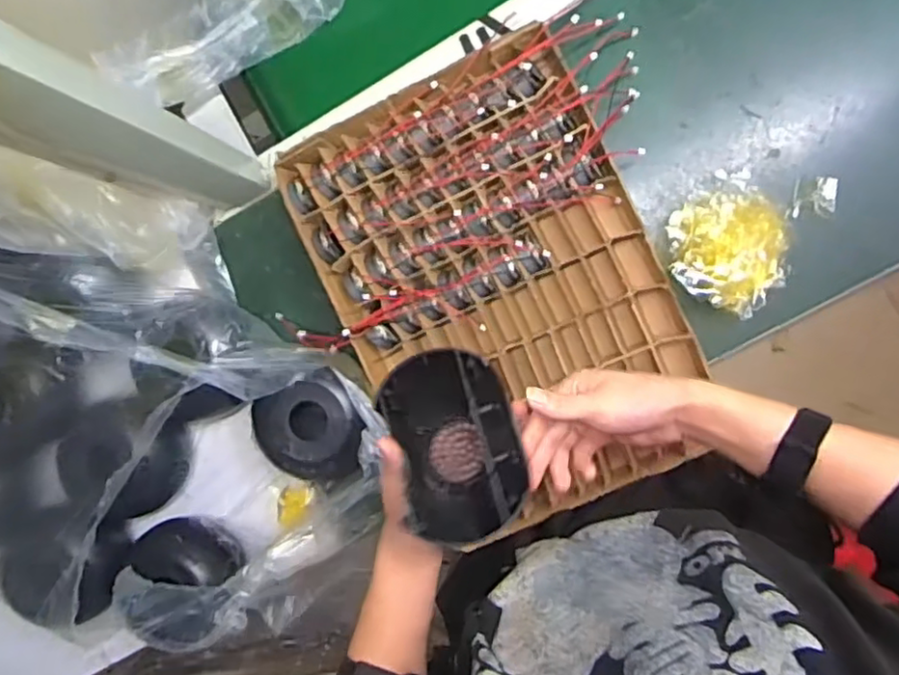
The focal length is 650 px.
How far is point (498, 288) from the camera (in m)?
0.648
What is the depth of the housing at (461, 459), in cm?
47.5
